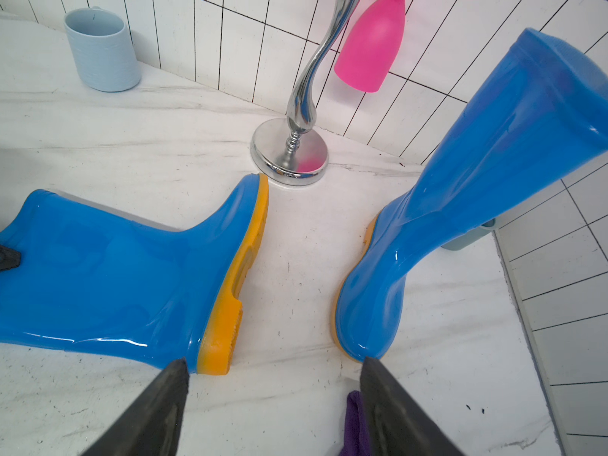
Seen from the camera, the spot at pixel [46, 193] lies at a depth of 28 centimetres.
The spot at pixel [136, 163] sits 38 centimetres from the camera.
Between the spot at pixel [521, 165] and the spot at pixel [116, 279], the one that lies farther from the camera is the spot at pixel [116, 279].
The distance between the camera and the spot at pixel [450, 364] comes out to 37 centimetres.
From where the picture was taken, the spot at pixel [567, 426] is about 42 centimetres away.
